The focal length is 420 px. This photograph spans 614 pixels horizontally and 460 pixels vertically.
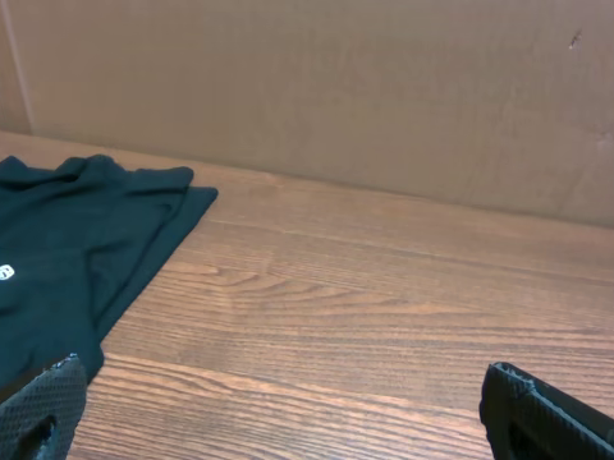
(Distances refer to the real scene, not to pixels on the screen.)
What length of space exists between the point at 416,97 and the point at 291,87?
0.164 metres

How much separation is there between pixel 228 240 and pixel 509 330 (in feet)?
0.950

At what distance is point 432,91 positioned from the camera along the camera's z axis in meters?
0.539

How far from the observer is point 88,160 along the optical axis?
0.509 m

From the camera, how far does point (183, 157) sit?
62.3 centimetres

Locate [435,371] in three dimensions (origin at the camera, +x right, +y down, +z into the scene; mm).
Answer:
(101, 112, 333)

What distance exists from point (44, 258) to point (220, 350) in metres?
0.176

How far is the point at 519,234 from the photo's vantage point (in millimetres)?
571

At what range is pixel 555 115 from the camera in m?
0.548

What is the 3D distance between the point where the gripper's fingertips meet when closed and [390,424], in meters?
0.222

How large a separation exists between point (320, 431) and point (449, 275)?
0.825ft

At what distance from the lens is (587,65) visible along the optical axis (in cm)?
51.1

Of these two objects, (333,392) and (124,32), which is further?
(124,32)

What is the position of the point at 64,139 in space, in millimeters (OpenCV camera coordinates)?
(-376, -140, 622)

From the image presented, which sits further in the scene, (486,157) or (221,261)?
(486,157)

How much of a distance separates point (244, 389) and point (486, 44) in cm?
47.2

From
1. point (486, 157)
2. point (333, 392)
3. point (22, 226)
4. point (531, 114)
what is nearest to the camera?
point (333, 392)

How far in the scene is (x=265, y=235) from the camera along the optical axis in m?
0.469

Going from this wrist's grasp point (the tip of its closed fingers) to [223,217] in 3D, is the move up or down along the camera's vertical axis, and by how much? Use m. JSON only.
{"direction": "up", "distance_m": 0.048}

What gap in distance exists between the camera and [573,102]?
1.765 ft

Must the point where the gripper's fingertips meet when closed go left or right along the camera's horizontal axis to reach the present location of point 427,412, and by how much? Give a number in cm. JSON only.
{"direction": "right", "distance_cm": 9.1}

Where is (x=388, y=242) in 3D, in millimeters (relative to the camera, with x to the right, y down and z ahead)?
(95, 15, 498)

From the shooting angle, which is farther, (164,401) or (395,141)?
(395,141)

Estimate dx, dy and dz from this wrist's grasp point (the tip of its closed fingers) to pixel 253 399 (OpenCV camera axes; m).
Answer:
(-0.031, 0.082, 0.187)

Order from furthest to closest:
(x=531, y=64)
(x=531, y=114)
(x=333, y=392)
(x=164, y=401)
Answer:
1. (x=531, y=114)
2. (x=531, y=64)
3. (x=333, y=392)
4. (x=164, y=401)

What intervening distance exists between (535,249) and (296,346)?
0.371 metres

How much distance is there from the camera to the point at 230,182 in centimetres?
57.8
